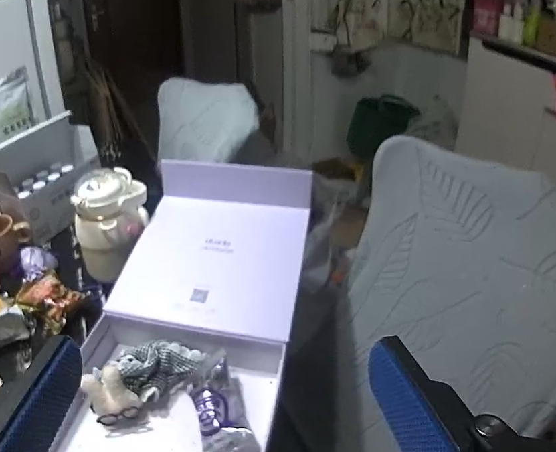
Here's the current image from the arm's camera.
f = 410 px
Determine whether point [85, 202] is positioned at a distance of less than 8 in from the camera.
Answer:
Nope.
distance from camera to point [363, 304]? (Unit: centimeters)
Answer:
Roughly 62.6 cm from the viewpoint.
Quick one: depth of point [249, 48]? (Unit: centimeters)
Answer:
255.6 cm or so.
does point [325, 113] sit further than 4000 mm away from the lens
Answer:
Nope.
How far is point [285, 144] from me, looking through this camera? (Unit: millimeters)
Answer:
I'd estimate 2193 mm.
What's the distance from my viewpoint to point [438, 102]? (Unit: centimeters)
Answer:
It's about 199.3 cm away.
